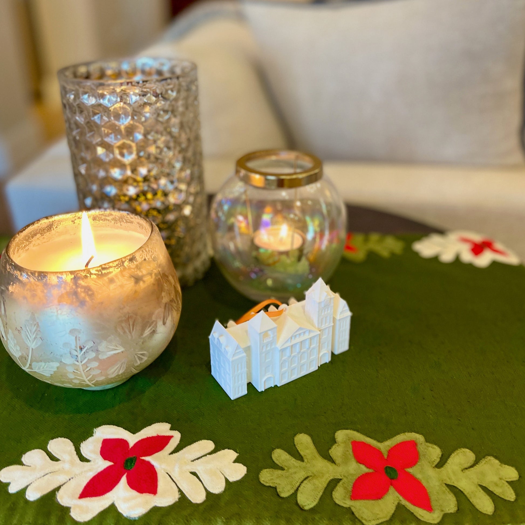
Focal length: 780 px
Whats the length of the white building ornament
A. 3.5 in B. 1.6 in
A
